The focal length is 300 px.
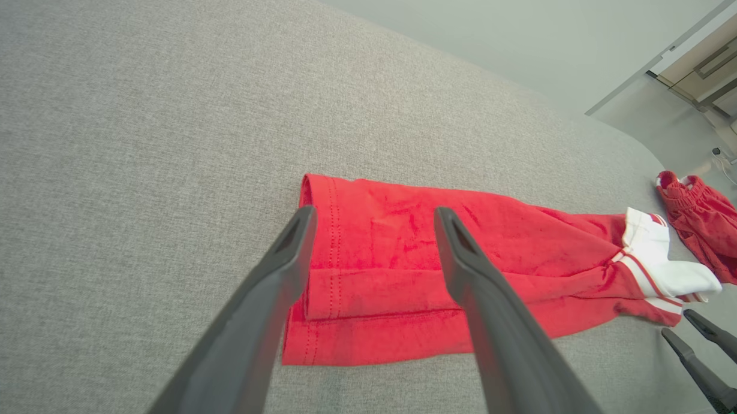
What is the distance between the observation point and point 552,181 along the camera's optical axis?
326 millimetres

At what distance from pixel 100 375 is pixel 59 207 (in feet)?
0.308

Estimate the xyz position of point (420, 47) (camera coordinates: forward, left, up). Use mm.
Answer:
(379, -69, 211)

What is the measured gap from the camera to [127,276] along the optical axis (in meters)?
0.154

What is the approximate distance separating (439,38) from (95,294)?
73.6 centimetres

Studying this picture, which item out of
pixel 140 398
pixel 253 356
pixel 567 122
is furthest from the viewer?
pixel 567 122

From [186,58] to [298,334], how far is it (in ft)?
0.737

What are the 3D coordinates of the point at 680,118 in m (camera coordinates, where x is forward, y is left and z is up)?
(2.433, -2.740, 0.772)

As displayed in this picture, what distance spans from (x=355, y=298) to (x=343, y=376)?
0.057 metres

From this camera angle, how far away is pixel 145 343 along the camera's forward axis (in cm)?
14.9

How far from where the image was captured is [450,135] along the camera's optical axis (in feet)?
0.964

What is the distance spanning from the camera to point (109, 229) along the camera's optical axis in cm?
15.8

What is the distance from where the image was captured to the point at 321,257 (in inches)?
6.63

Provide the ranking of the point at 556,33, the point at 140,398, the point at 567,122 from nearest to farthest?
the point at 140,398 < the point at 567,122 < the point at 556,33

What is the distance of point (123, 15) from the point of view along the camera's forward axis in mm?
224

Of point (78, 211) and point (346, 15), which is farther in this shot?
point (346, 15)

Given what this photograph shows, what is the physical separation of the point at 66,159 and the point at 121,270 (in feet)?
0.256

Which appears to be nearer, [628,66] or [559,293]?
[559,293]

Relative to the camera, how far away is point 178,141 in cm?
19.1

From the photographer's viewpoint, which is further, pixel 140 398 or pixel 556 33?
pixel 556 33

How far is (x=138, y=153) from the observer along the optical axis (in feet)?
0.587

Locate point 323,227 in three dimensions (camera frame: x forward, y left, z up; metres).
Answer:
(0.173, 0.026, -0.012)

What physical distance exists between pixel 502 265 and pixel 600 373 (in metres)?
0.152
